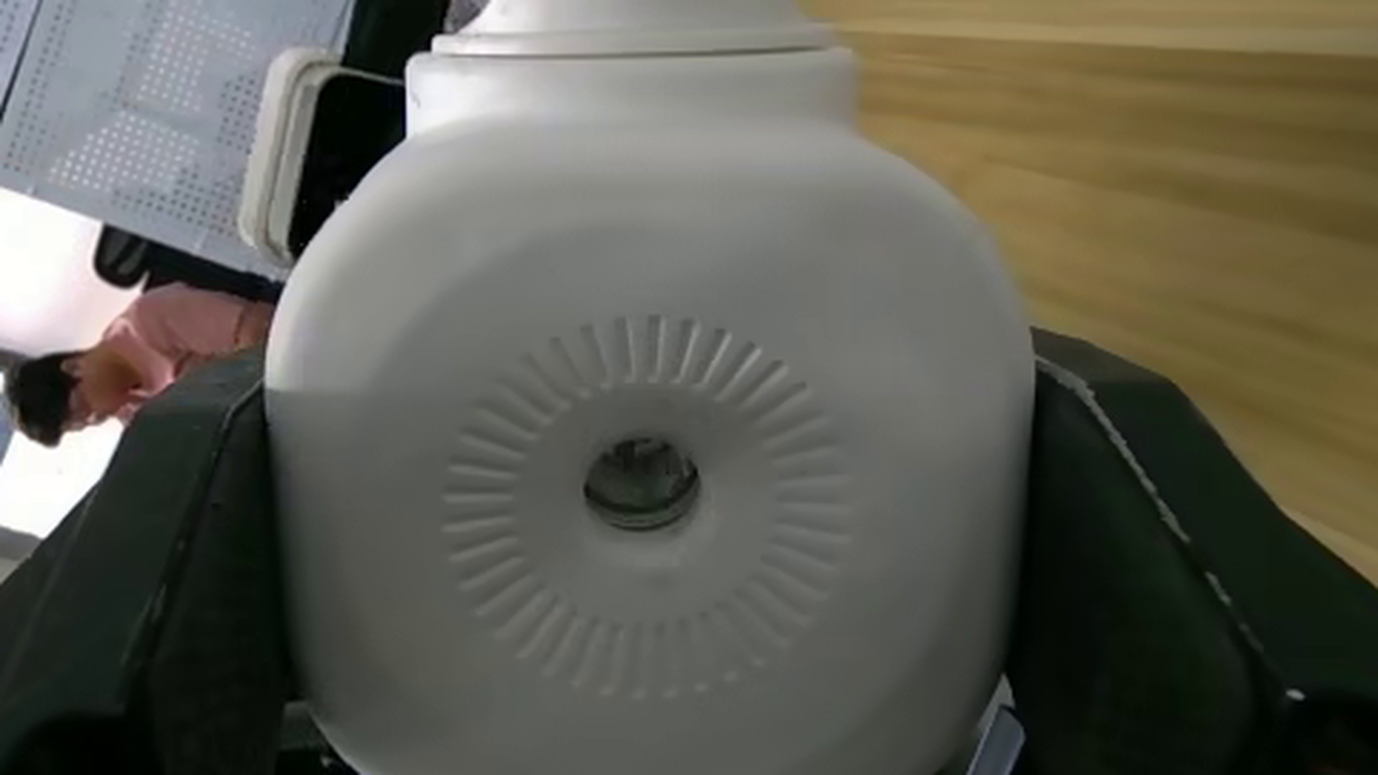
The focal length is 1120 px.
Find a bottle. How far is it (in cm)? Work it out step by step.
Location: (650, 373)
Edges: (270, 358), (1030, 358)
Span in the image = 1030 - 270 = 760 px
Physical span ≈ 5.5 cm
Distance = focal length * physical span / span in the image = 1120 * 5.5 / 760 = 8.1 cm
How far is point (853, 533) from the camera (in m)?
0.08
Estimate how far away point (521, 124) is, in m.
0.08
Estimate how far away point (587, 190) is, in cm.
7.6
